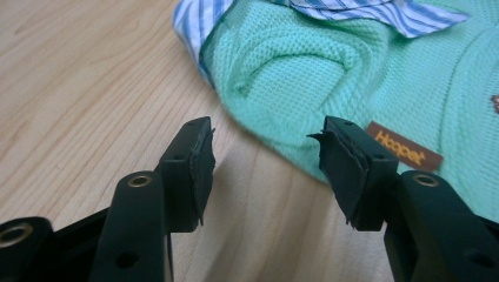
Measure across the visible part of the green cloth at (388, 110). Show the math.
Actual size ≈ 12.3 cm
Endpoints: (228, 110), (493, 110)
Apparent size = 493 − 228 = 265 px
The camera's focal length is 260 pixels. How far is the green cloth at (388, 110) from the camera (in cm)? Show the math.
Distance from the camera = focal length × actual size ÷ apparent size = 260 × 12.3 ÷ 265 = 12.1 cm
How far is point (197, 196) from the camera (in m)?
0.071
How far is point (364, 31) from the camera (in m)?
0.132
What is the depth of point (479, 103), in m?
0.120
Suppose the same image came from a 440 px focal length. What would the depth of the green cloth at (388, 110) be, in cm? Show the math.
Distance from the camera = focal length × actual size ÷ apparent size = 440 × 12.3 ÷ 265 = 20.4 cm
